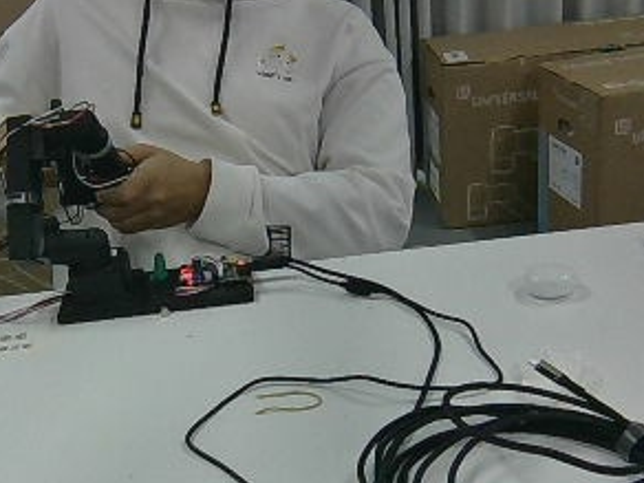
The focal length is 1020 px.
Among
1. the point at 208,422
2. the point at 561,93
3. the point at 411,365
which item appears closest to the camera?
the point at 208,422

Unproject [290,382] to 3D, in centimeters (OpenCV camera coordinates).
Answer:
(-2.7, 11.8, 84.9)

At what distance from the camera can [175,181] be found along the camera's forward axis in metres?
1.181

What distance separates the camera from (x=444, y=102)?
2834mm

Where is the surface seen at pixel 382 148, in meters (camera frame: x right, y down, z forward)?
(0.078, -0.120, 1.357)

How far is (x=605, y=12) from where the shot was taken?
10.627 ft

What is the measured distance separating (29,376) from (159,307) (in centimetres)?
15.5

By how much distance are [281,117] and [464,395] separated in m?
0.600

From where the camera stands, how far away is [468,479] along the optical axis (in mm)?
705

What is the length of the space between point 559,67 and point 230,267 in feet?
6.063

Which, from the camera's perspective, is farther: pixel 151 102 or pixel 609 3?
pixel 609 3

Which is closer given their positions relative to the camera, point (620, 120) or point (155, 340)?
point (155, 340)

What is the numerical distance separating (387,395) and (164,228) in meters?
0.476

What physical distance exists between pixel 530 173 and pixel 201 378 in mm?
2166

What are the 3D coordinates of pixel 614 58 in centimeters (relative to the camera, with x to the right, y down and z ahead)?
(74.1, -46.2, 271.7)

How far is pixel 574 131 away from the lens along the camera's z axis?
2.586 metres

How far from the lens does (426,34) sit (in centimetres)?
311.4

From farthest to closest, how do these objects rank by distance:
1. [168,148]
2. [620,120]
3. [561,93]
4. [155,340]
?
[561,93] > [620,120] > [168,148] > [155,340]

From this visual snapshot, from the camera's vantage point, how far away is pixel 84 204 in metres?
1.121

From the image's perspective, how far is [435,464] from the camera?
725mm

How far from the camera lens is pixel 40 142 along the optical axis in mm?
1010

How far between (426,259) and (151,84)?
1.526ft

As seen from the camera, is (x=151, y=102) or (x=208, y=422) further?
(x=151, y=102)
